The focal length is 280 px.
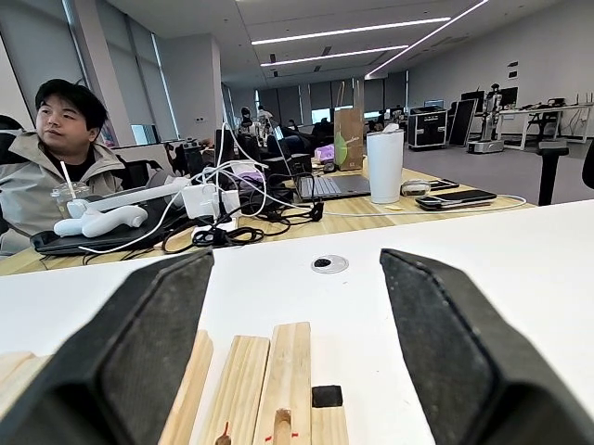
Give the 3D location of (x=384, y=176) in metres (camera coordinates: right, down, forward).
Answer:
(0.216, -0.156, 0.689)

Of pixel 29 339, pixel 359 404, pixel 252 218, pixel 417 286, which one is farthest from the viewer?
pixel 252 218

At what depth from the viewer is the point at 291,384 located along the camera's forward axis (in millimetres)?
211

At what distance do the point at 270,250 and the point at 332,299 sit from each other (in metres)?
0.190

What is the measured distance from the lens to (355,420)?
201mm

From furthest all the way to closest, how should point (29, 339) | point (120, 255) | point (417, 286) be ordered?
point (120, 255) → point (29, 339) → point (417, 286)

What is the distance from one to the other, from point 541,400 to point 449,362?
1.8 centimetres

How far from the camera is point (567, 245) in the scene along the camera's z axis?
39.7 centimetres

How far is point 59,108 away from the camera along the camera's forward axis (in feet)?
2.676

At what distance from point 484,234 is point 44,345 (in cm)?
62.7

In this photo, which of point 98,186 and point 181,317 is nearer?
point 181,317

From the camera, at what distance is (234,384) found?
0.217 metres

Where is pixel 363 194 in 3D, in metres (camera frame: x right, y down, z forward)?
(0.195, -0.134, 0.823)

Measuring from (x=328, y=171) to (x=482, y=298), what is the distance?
130.2cm

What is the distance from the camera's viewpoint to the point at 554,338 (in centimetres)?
24.7

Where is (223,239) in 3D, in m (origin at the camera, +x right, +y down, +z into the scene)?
(-0.145, -0.001, 0.552)

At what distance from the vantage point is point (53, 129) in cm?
81.3

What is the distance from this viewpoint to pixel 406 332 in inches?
3.27

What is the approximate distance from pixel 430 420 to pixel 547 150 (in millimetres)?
1326

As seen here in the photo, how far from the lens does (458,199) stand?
613 mm

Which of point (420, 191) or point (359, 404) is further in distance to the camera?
point (420, 191)

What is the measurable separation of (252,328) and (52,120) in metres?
0.937
